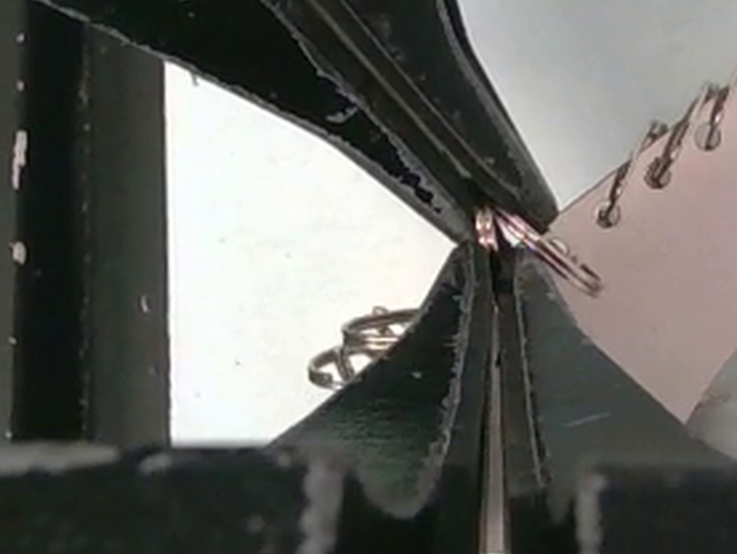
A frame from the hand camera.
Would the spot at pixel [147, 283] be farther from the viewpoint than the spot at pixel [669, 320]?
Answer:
Yes.
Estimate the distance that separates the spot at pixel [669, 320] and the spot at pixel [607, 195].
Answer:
Approx. 2.3 cm.
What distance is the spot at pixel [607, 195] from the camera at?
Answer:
Approx. 16.7 cm.
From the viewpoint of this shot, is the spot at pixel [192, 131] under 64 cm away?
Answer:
Yes.
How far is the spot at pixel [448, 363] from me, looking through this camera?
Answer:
Approx. 10.1 cm.
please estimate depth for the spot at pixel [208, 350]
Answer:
Approx. 24.8 cm.
